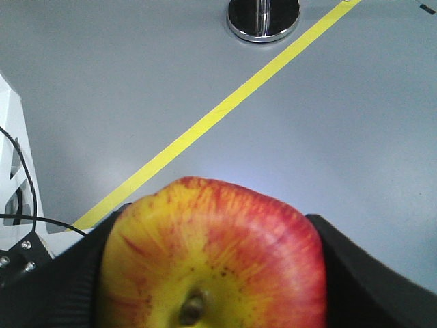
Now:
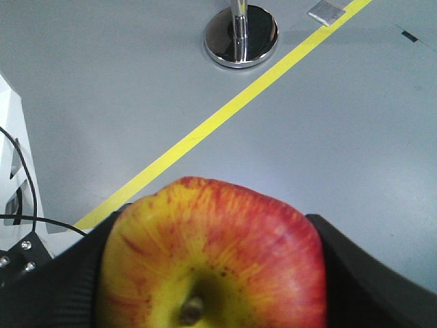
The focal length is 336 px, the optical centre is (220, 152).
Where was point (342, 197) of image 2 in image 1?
[369, 161]
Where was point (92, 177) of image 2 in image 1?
[123, 147]
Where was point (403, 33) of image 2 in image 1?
[421, 6]
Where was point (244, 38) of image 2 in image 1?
[266, 14]
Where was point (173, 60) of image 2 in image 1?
[196, 36]
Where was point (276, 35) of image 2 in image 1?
[298, 10]
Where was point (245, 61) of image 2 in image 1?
[267, 35]
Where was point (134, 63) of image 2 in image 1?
[158, 40]
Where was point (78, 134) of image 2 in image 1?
[106, 108]
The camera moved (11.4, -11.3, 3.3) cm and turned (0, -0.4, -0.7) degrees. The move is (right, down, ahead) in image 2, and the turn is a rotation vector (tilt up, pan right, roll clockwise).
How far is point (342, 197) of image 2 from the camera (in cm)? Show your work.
Same point in image 1: (369, 161)
Lens distortion: small
Without the rotation = (369, 161) rotated by (0, 0.4, 0.7) degrees = (372, 163)
Parallax in y = 163 − 197 = -34 px
Pixels from centre = 163 − 152 = 11 px
Depth = (focal length × move down − pixels from centre × move ahead) / parallax = (336 × (-11.3) − 11 × 3.3) / (-34) = (-3796.8 − 36.3) / (-34) = -3833.1 / (-34) = 112.7 cm
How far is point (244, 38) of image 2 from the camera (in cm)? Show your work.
Same point in image 1: (266, 14)
Lens distortion: small
Without the rotation = (266, 14) rotated by (0, 0.4, 0.7) degrees = (270, 14)
Parallax in x = 270 − 244 = 26 px
Pixels from centre = 270 − 220 = 50 px
Depth = (focal length × move right − pixels from centre × move ahead) / parallax = (336 × 11.4 − 50 × 3.3) / 26 = (3830.4 − 165) / 26 = 3665.4 / 26 = 141.0 cm
